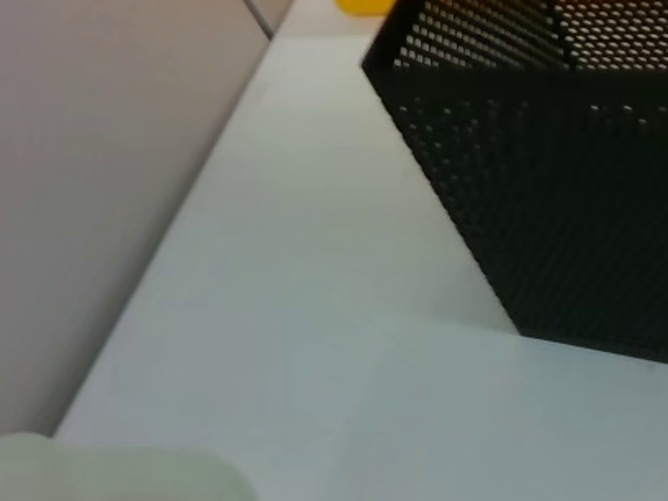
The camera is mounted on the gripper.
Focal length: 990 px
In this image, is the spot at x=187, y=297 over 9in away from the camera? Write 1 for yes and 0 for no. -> 1
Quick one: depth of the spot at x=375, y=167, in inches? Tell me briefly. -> It's about 13.3in away.
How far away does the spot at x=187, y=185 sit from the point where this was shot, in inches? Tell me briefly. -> Its depth is about 14.7in.
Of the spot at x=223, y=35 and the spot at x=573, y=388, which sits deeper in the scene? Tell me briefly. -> The spot at x=223, y=35 is further away.
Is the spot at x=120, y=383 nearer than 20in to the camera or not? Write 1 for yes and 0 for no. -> 1
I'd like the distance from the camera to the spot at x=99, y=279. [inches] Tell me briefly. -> It's roughly 13.5in from the lens.
